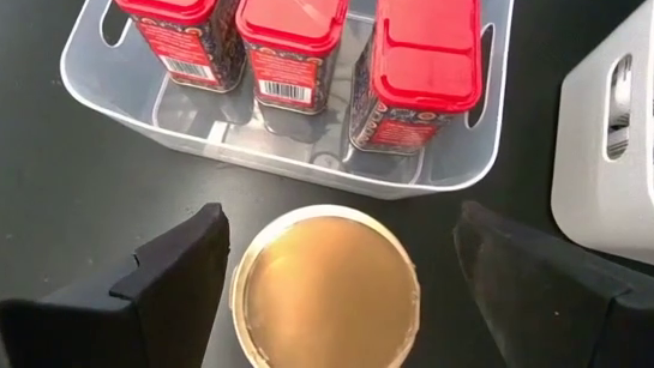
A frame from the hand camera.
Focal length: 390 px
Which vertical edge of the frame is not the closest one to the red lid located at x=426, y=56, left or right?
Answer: Left.
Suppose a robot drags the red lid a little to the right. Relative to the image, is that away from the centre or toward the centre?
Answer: Away from the centre.
